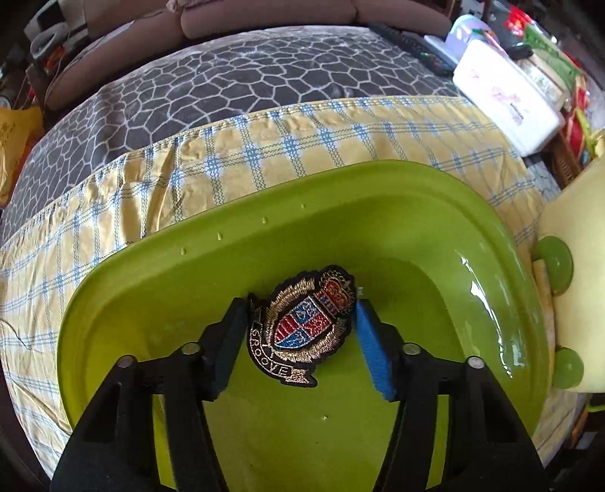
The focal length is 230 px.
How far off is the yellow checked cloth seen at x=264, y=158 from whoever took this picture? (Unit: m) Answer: About 0.16 meters
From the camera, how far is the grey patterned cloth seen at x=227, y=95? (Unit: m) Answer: About 0.19 meters
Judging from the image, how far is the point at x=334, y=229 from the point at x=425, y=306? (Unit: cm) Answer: About 8 centimeters
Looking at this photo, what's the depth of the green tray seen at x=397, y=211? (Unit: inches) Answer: About 5 inches
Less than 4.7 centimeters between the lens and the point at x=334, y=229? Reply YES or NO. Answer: NO
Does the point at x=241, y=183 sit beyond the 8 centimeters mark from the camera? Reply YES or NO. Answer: YES
